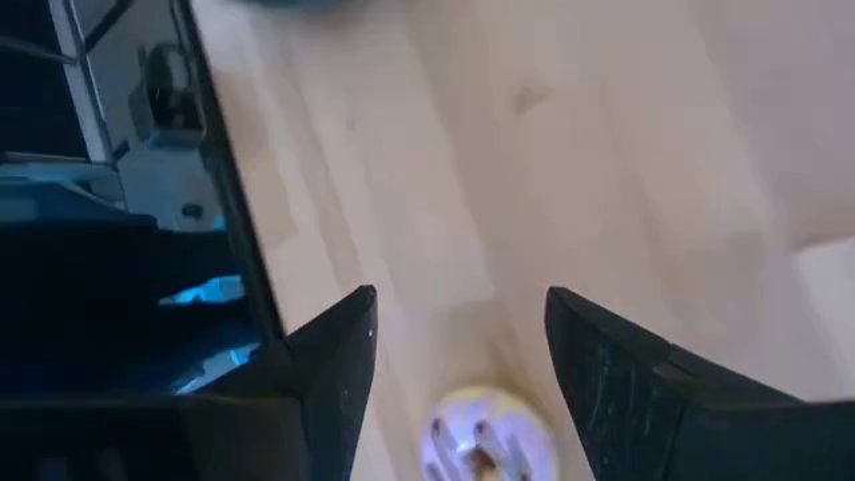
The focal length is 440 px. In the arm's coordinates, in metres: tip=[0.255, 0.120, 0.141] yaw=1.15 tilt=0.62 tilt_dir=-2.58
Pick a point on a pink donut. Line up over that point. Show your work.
Pink donut: pixel (488, 434)
Going straight down, the gripper lands at: (583, 267)
Gap right in the image ≈ -0.040 m
Gap up in the image ≈ -0.088 m
Image right, in the arm's axes = (cos(yaw), sin(yaw)) = (cos(1.15), sin(1.15)) = (0.408, 0.913)
Image up, in the arm's axes = (-sin(yaw), cos(yaw)) = (-0.913, 0.408)
Move = gap right * image right + gap up * image up = -0.040 * (0.408, 0.913) + (-0.088) * (-0.913, 0.408) = (0.064, -0.072) m
Target = tip + move = (0.255, 0.120) + (0.064, -0.072) = (0.319, 0.048) m
Distance to move = sqrt(0.064^2 + (-0.072)^2) = 0.096 m
Lined up before moving (within 0.02 m)? 0.096 >= 0.02, so no
